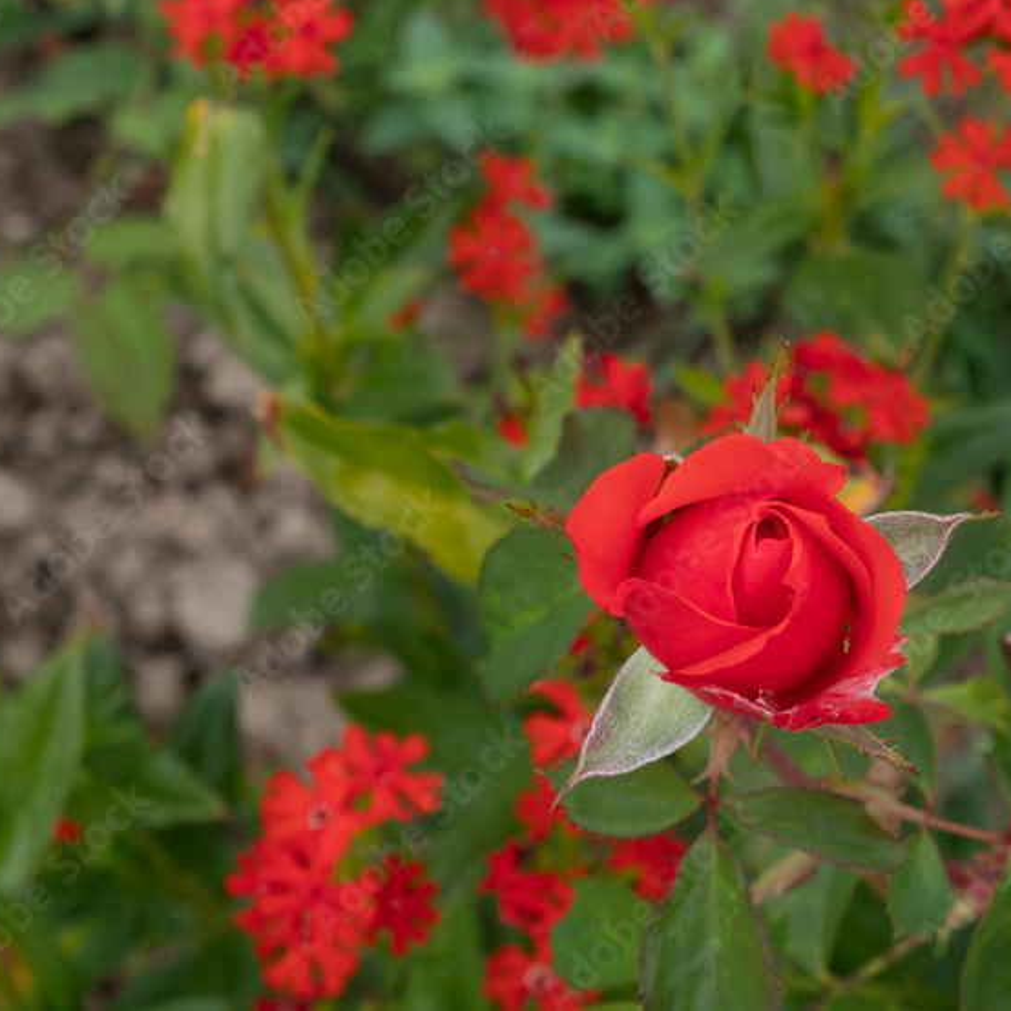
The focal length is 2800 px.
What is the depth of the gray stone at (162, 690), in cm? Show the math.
Edge pixels: (160, 656), (160, 725)
True span ≈ 3.1 cm
Apparent span = 725 - 656 = 69 px
Distance from the camera = focal length · true span / apparent span = 2800 · 3.1 / 69 = 125.8 cm
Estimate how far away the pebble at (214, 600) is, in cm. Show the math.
Edge pixels: (214, 555), (214, 659)
True span ≈ 4.8 cm
Apparent span = 659 - 555 = 104 px
Distance from the camera = focal length · true span / apparent span = 2800 · 4.8 / 104 = 129.2 cm
